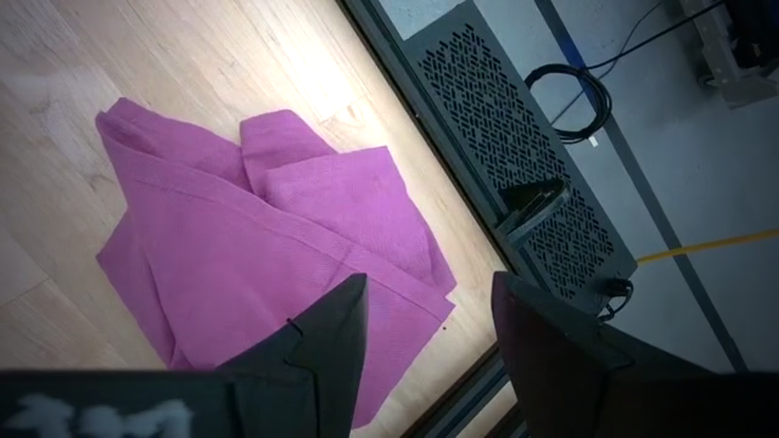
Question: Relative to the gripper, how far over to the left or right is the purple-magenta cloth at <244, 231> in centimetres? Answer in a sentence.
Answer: My estimate is 9.8 cm to the left.

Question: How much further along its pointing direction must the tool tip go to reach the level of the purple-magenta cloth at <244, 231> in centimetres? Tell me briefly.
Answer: 12.0 cm in the pointing direction.

